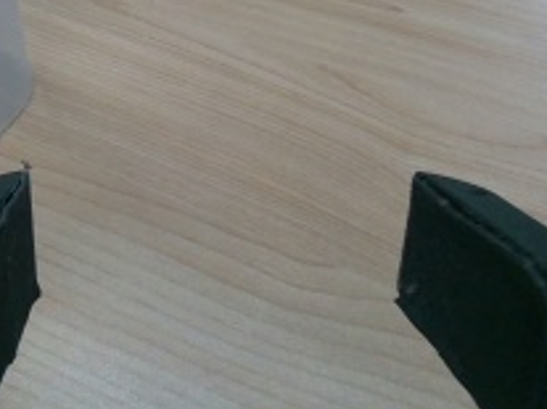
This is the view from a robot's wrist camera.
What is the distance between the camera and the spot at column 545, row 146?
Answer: Approximately 0.25 m.
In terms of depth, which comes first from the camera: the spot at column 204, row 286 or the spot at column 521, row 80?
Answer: The spot at column 204, row 286.
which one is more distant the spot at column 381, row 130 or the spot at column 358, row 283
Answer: The spot at column 381, row 130.
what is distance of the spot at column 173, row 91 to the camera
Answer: Approximately 0.24 m.
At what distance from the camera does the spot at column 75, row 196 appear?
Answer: Approximately 0.21 m.
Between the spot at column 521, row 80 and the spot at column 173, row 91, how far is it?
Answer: Approximately 0.15 m.
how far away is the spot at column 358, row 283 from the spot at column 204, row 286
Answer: Approximately 0.05 m.
